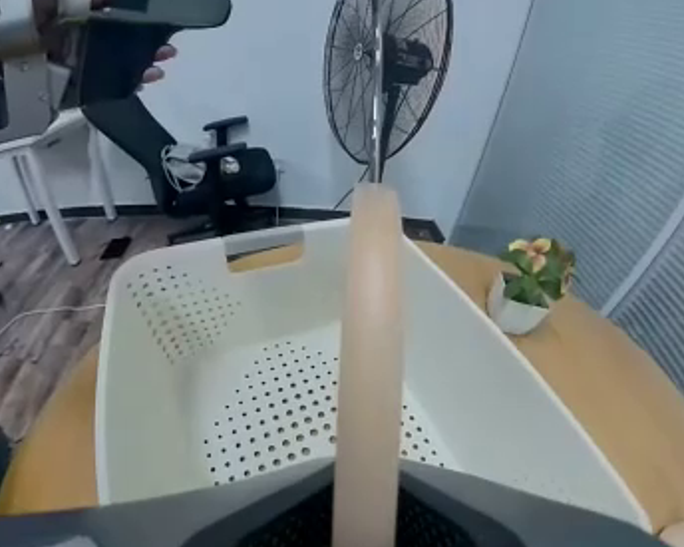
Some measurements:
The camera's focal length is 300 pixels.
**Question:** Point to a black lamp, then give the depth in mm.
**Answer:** Not in this picture

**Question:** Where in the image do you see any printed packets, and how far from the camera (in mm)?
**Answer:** Not found

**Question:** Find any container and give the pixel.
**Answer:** (185, 307)

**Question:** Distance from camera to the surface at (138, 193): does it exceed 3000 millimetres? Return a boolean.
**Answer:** False

